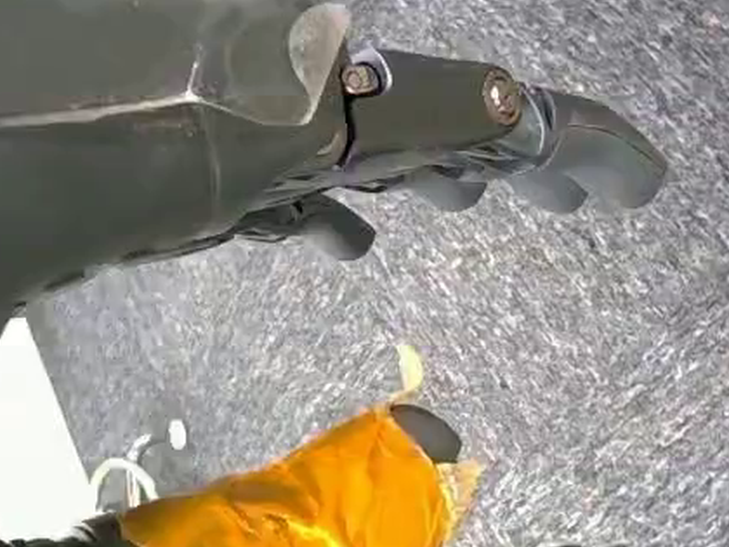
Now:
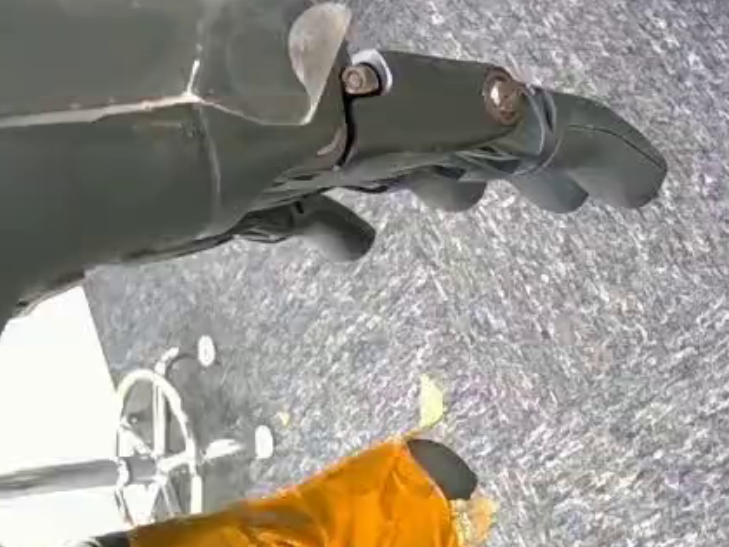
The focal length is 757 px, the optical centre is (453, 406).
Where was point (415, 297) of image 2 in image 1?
[377, 362]
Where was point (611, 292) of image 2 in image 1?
[561, 339]
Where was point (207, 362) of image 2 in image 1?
[179, 445]
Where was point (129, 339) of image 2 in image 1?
[100, 430]
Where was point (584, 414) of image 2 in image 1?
[548, 458]
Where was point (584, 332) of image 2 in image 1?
[539, 379]
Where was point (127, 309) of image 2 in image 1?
[97, 401]
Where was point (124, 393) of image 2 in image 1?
[98, 483]
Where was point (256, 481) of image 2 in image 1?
out of view
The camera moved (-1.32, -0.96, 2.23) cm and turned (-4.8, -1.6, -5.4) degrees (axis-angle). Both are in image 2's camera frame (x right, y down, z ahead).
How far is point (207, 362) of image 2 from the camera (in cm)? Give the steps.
In image 1: (179, 445)
Lens distortion: small
Corrected for the turn = (179, 445) rotated by (4.8, 1.6, 5.4) degrees = (203, 357)
Shift in y = 357 - 362 = -5 px, too small to triangulate
Depth: about 112.7 cm
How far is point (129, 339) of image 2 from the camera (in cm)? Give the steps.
In image 1: (100, 430)
Lens distortion: small
Corrected for the turn = (100, 430) rotated by (4.8, 1.6, 5.4) degrees = (127, 335)
Shift in y = 335 - 339 = -4 px, too small to triangulate
Depth: about 128.1 cm
